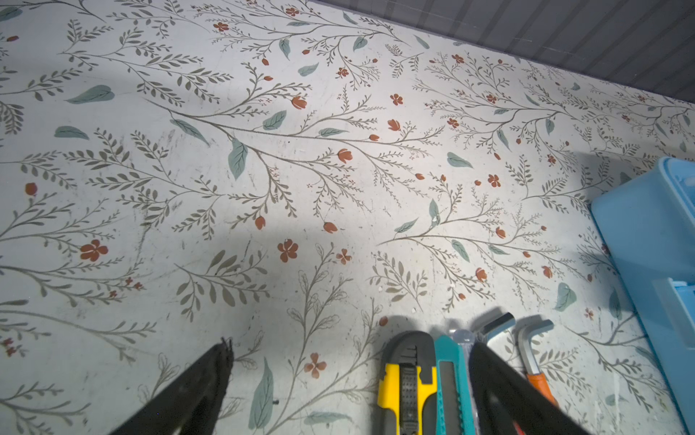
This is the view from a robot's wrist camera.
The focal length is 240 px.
[request] Which is closer: the spot at pixel (x=190, y=137), the yellow utility knife at (x=408, y=388)?
[reply] The yellow utility knife at (x=408, y=388)
[request] Which one is more distant from the lens: the spot at pixel (x=165, y=67) or the spot at pixel (x=493, y=328)?
[reply] The spot at pixel (x=165, y=67)
[request] What's the camera's distance to the spot at pixel (x=457, y=42) in m?
[reply] Approximately 0.374 metres
[request] Depth check: which is nearer the camera, the spot at pixel (x=321, y=295) or the spot at pixel (x=116, y=83)?
[reply] The spot at pixel (x=321, y=295)
[request] the depth at the spot at pixel (x=392, y=232) in m?
[reply] Approximately 0.222 metres
